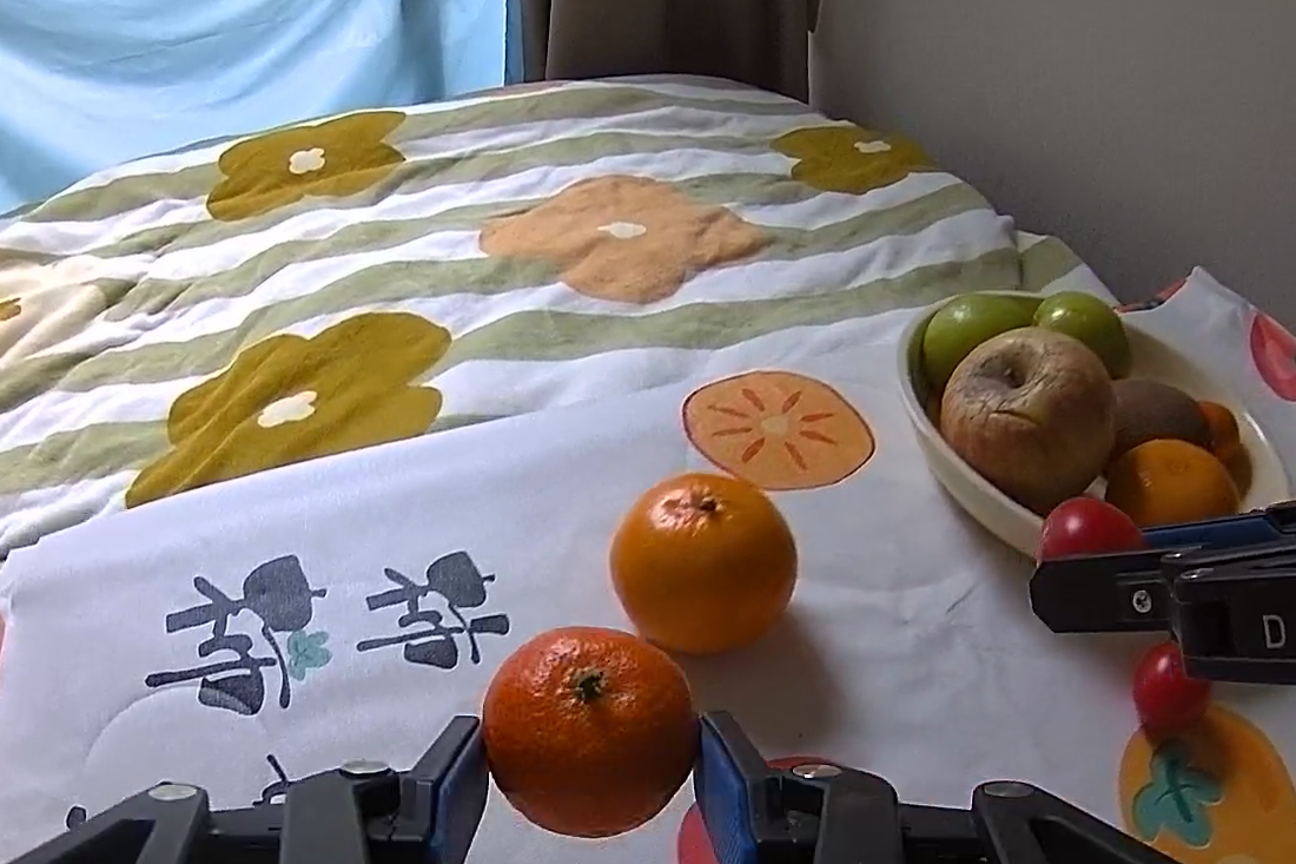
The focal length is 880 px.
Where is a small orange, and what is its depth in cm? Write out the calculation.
Location: (702, 556)
Edges: (622, 604), (785, 522)
Apparent size = sqrt((785 - 622)^2 + (604 - 522)^2) = 182 px
Actual size ≈ 5.9 cm
Distance = focal length * actual size / apparent size = 880 * 5.9 / 182 = 28.5 cm
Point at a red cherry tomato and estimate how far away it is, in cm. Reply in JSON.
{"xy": [1168, 700], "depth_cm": 25.2}
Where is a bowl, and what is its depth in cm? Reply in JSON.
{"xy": [1154, 360], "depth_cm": 38.6}
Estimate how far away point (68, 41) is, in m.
1.105
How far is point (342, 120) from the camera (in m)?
1.098
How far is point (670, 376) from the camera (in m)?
0.713
